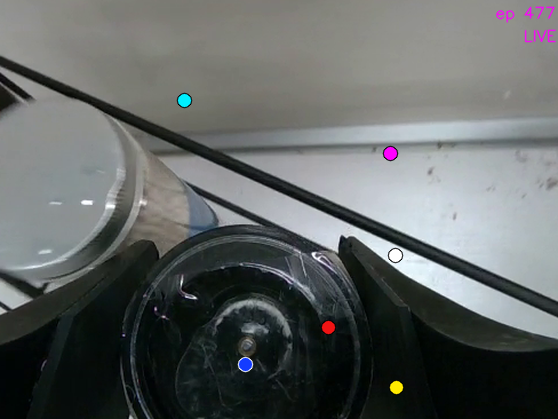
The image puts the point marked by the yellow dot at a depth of 3.5 in.
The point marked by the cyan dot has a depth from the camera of 16.2 in.
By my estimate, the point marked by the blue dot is 4.3 in from the camera.
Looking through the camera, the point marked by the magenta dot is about 17.1 in away.
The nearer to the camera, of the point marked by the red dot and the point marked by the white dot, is the point marked by the red dot.
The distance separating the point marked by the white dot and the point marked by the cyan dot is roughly 9.3 in.
